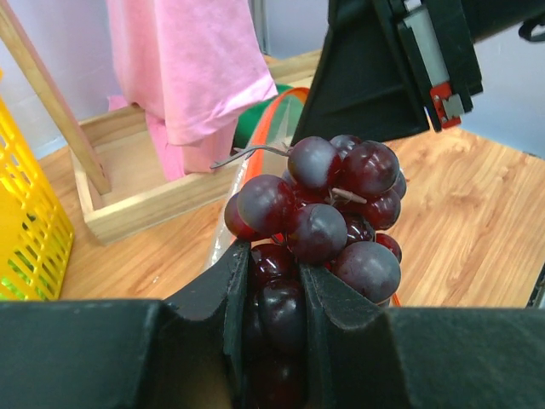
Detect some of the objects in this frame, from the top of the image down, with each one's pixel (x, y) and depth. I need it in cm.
1. pink cloth: [193, 67]; 26.3 cm
2. green object: [248, 122]; 51.1 cm
3. wooden rack: [123, 190]; 50.6 cm
4. yellow plastic basket: [37, 235]; 35.5 cm

